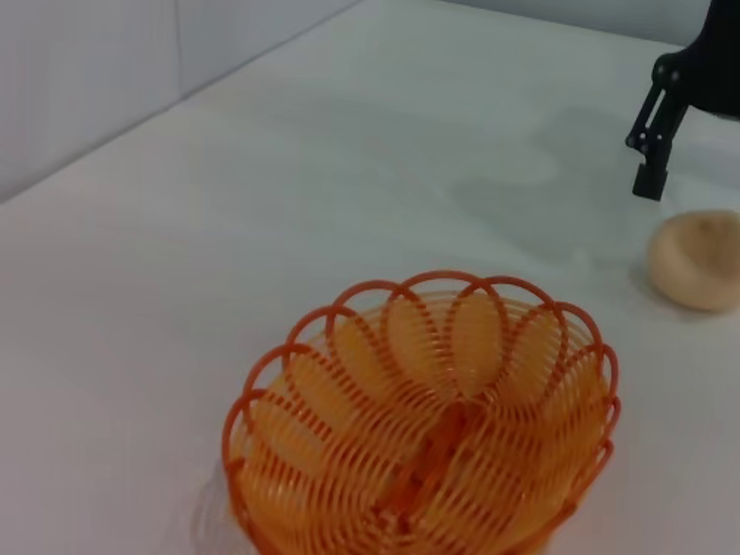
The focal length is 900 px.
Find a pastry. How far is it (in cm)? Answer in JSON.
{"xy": [709, 262], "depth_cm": 47.9}
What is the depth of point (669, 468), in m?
0.387
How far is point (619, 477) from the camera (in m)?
0.380
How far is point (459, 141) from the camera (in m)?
0.649
